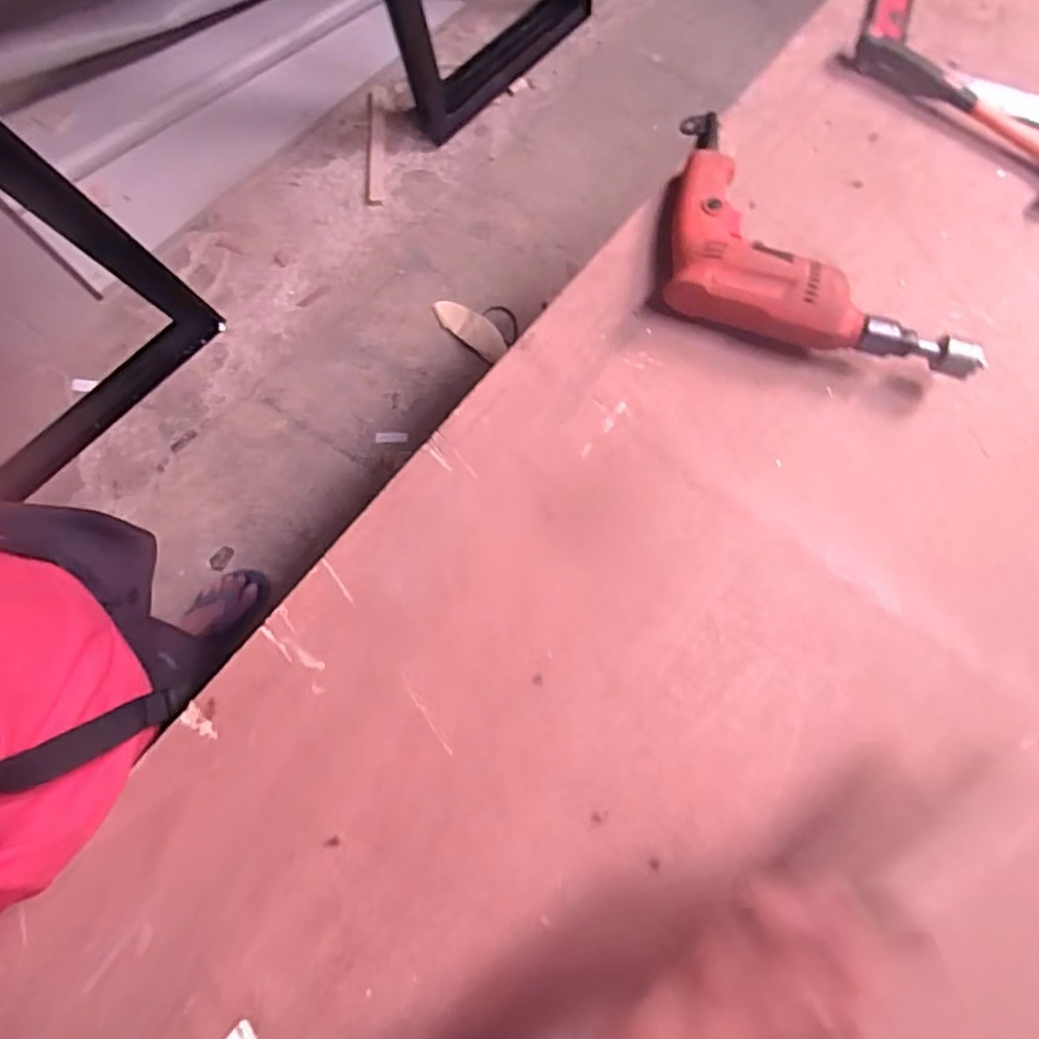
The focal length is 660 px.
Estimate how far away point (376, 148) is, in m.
1.69
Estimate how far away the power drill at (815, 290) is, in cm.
60.9
